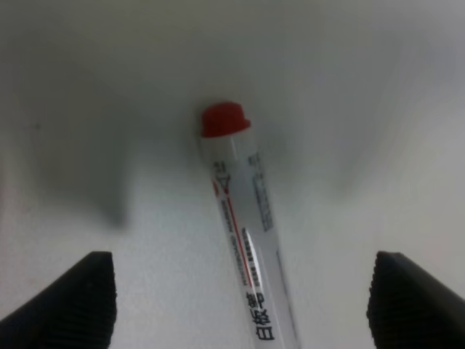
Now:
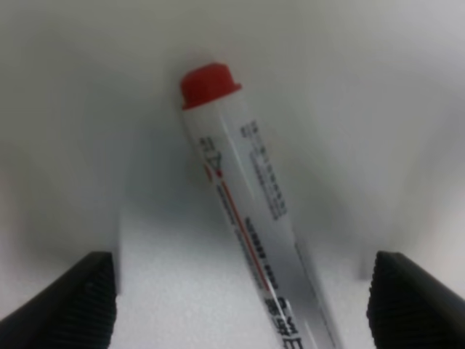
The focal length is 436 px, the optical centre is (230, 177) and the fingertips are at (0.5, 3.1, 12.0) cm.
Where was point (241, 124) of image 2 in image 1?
[249, 155]
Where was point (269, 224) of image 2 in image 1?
[260, 234]
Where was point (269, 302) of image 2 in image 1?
[250, 297]
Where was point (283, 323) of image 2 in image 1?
[259, 314]
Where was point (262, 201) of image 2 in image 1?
[257, 216]
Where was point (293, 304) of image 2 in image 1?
[269, 299]
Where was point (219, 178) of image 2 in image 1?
[225, 194]
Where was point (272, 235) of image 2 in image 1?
[261, 244]
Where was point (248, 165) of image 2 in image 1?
[250, 187]
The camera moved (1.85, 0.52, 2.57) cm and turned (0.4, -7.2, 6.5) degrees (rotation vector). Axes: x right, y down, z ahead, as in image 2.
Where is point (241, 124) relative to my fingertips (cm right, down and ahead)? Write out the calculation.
Same point in image 1: (249, 155)
Lens distortion: small
Without the rotation = (249, 155) rotated by (-0.4, 7.2, -6.5) degrees = (302, 153)
Disparity in x = 302 − 241 = 61 px
Pixels from centre = 302 − 230 = 72 px
Depth = (focal length × move right − pixels from centre × move ahead) / disparity = (436 × 1.85 − 72 × 2.57) / 61 = (806.6 − 185.04) / 61 = 621.56 / 61 = 10.2 cm
Right of the camera = (x − centre x) × depth / focal length = (241 − 230) × 10.2 / 436 = 0.3 cm
Down from the camera = (y − centre y) × depth / focal length = (124 − 177) × 10.2 / 436 = -1.2 cm
Offset = (right, down, depth) − fingertips = (0.3, -1.2, 10.2) − (0.5, 3.1, 12.0) = (-0.2, -4.3, -1.8) cm
Would the fingertips close on that exact spot? no
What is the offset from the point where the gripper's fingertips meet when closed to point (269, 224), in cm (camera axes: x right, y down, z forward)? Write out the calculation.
Same point in image 1: (260, 234)
Lens distortion: small
Without the rotation = (260, 234) rotated by (-0.4, 7.2, -6.5) degrees = (322, 231)
Disparity in x = 322 − 269 = 53 px
Pixels from centre = 322 − 230 = 92 px
Depth = (focal length × move right − pixels from centre × move ahead) / disparity = (436 × 1.85 − 92 × 2.57) / 53 = (806.6 − 236.44) / 53 = 570.16 / 53 = 10.8 cm
Right of the camera = (x − centre x) × depth / focal length = (269 − 230) × 10.8 / 436 = 1.0 cm
Down from the camera = (y − centre y) × depth / focal length = (224 − 177) × 10.8 / 436 = 1.2 cm
Offset = (right, down, depth) − fingertips = (1.0, 1.2, 10.8) − (0.5, 3.1, 12.0) = (0.5, -1.9, -1.2) cm
Would the fingertips close on that exact spot? no
